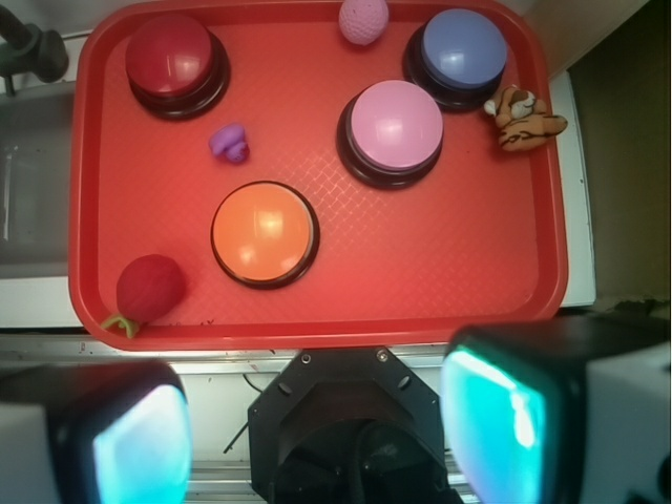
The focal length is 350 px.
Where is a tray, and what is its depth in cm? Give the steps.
Position in the image: (448, 252)
Opposite edges: (71, 175), (559, 175)
Span in the image = 559 - 71 = 488 px
Physical span ≈ 40.4 cm
Distance from the camera = focal length · physical span / span in the image = 350 · 40.4 / 488 = 29.0 cm
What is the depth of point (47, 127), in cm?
29.5
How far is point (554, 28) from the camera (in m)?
0.268
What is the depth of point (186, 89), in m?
0.265
